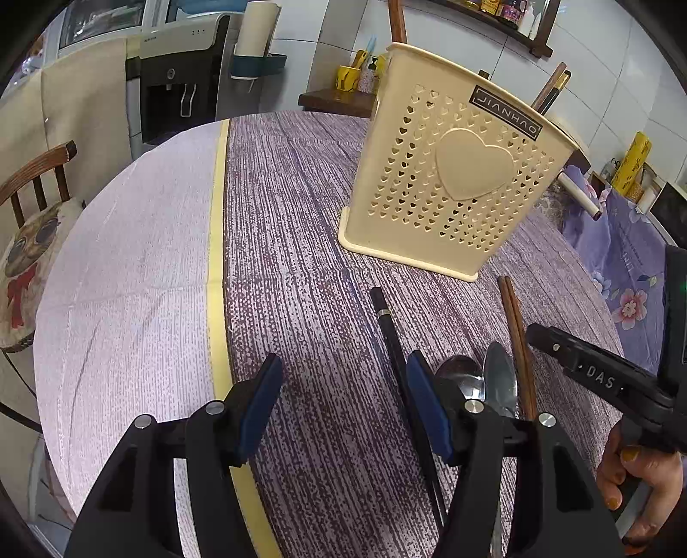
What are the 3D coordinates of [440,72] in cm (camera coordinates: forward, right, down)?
(9.7, 5.1, -11.5)

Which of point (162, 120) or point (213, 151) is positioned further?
point (162, 120)

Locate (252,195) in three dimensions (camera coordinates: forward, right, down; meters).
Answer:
(0.226, -0.086, -0.087)

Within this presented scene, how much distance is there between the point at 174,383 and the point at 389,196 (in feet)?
0.571

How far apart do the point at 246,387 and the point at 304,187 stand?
21.7 centimetres

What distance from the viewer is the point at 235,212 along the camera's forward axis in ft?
0.669

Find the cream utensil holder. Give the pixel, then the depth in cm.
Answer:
(451, 171), 14.5 cm

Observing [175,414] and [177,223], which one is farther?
[177,223]

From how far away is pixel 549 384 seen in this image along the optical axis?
0.168 meters

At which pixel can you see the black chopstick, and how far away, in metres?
(386, 326), 0.163 metres

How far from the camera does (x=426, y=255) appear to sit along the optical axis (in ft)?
0.677

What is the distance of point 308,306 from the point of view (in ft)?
0.541

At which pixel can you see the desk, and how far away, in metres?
[300,180], 0.258 metres

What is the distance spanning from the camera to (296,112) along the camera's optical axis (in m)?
0.431

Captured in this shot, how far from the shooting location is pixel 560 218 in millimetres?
615

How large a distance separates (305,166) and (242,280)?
0.602ft

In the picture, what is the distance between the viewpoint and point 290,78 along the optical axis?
62.8cm

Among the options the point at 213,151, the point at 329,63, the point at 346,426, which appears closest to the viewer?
the point at 346,426

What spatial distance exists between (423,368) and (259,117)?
47.3cm

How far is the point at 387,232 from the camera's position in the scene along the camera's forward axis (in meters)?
0.194
